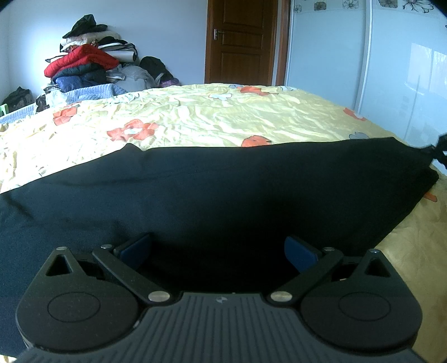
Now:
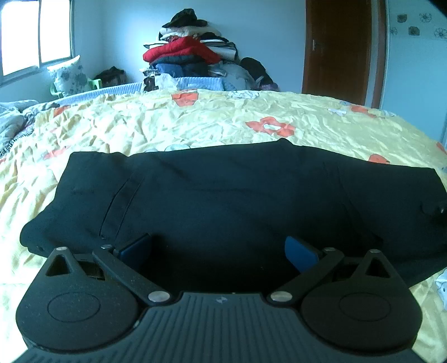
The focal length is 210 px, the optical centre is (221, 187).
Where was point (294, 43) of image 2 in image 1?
[194, 35]
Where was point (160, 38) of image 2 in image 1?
[60, 50]
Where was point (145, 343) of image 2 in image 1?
on the gripper
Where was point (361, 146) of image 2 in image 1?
[237, 129]
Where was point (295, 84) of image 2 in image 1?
[197, 75]
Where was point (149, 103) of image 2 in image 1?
[30, 128]
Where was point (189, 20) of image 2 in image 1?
[88, 27]
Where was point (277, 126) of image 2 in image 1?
[140, 128]
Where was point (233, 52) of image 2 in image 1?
[131, 53]
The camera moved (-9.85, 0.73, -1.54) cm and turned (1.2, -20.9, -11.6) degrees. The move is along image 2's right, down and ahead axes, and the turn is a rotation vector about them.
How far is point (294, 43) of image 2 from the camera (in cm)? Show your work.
Match in image 1: (194, 35)
Lens distortion: too large to triangulate
Estimated depth ≈ 187.0 cm
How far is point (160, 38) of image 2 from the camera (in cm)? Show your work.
Match in image 1: (60, 50)
Lens distortion: too large to triangulate
Estimated depth ≈ 176.1 cm
